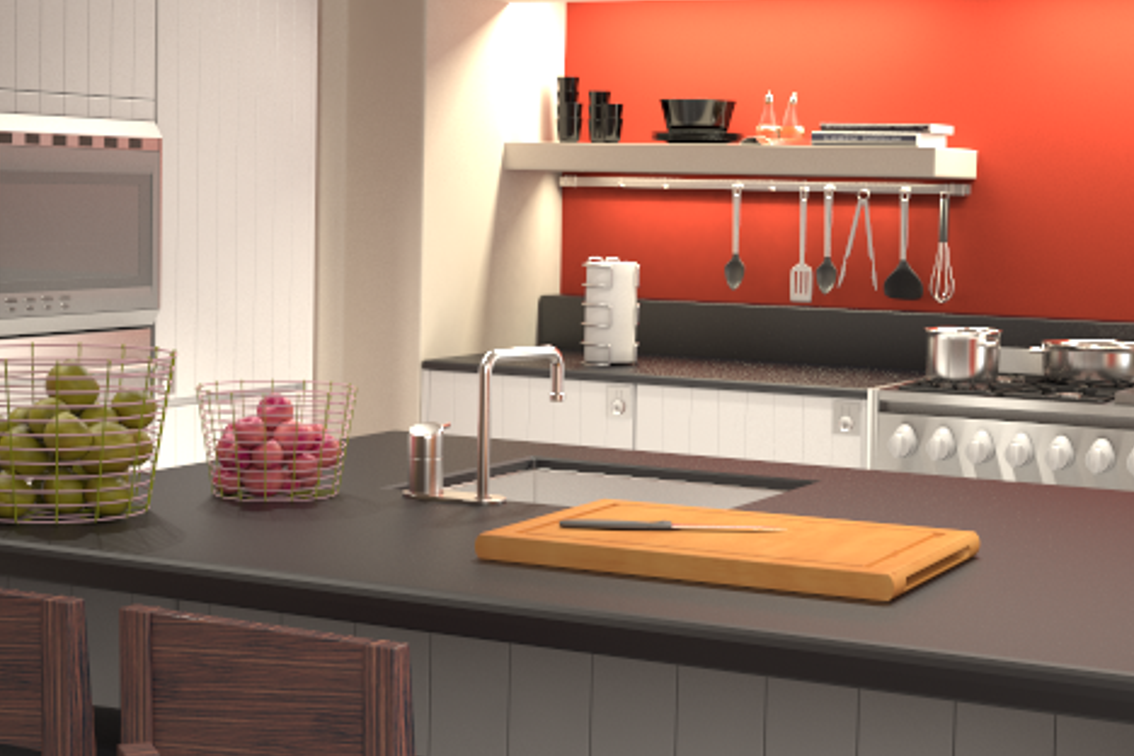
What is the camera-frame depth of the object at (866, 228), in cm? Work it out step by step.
Edge pixels: (866, 188), (871, 284)
Actual size across the line of sight: about 28.7 cm
Apparent size = sqrt((871 - 866)^2 + (284 - 188)^2) = 96 px
Focal length: about 2150 px
Distance from the camera = focal length * actual size / apparent size = 2150 * 28.7 / 96 = 642.8 cm
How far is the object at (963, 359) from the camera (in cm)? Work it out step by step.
Edge pixels: (927, 354), (999, 354)
Actual size across the line of sight: about 19.0 cm
Apparent size = 999 - 927 = 72 px
Distance from the camera = focal length * actual size / apparent size = 2150 * 19.0 / 72 = 567.4 cm
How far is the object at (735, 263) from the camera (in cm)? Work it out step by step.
Edge pixels: (801, 182), (801, 304)
Actual size across the line of sight: about 36.9 cm
Apparent size = 304 - 182 = 122 px
Distance from the camera = focal length * actual size / apparent size = 2150 * 36.9 / 122 = 650.3 cm
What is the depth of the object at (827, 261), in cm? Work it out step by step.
Edge pixels: (827, 187), (826, 292)
Actual size across the line of sight: about 31.2 cm
Apparent size = sqrt((827 - 826)^2 + (292 - 187)^2) = 105 px
Distance from the camera = focal length * actual size / apparent size = 2150 * 31.2 / 105 = 638.9 cm
